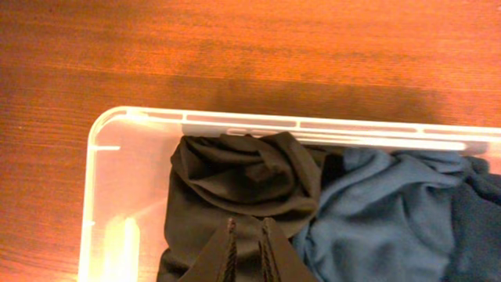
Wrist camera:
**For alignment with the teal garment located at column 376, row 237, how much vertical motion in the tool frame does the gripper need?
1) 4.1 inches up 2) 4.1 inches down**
2) 4.1 inches down

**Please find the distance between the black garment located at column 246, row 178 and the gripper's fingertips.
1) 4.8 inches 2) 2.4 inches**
1) 4.8 inches

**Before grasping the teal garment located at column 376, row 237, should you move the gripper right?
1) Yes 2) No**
1) Yes

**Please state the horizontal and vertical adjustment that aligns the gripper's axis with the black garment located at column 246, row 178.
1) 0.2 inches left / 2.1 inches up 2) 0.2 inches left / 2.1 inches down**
2) 0.2 inches left / 2.1 inches down

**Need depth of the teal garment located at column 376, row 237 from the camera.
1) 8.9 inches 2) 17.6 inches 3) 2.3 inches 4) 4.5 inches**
1) 8.9 inches

